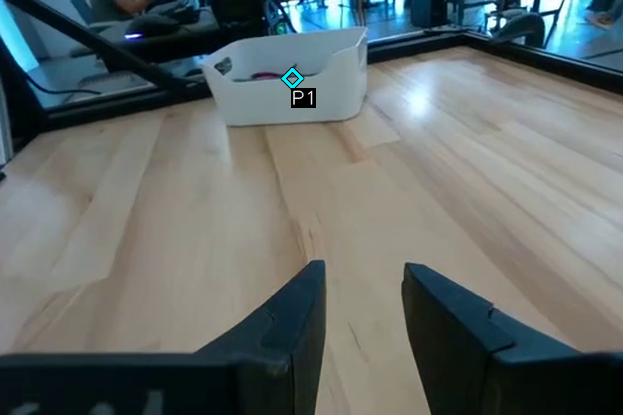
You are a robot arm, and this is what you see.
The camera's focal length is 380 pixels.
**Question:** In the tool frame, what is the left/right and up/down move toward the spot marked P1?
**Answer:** left 5.7cm and up 4.7cm

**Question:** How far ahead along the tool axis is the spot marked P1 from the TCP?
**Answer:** 35.1cm

